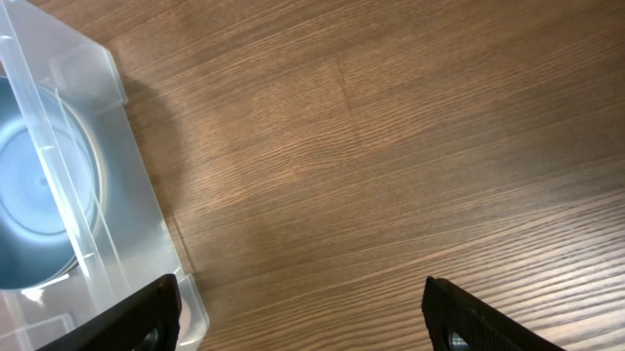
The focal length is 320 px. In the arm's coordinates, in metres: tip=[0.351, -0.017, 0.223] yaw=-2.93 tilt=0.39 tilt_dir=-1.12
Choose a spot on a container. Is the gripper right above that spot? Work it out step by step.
Container: at (60, 71)
Spot straight below the gripper: (332, 196)
Gap right in the image ≈ -0.229 m
Gap up in the image ≈ 0.113 m
Image right, in the arm's axes = (cos(yaw), sin(yaw)) = (cos(-2.93), sin(-2.93)) = (-0.978, -0.210)
Image up, in the arm's axes = (-sin(yaw), cos(yaw)) = (0.210, -0.978)
Move = gap right × image right + gap up × image up = -0.229 × (-0.978, -0.210) + 0.113 × (0.210, -0.978) = (0.248, -0.062) m
Target = tip + move = (0.351, -0.017) + (0.248, -0.062) = (0.599, -0.079) m
Distance to move = √(0.248² + (-0.062)²) = 0.256 m
Lined up (within 0.02 m)? 0.256 ≥ 0.02, so no
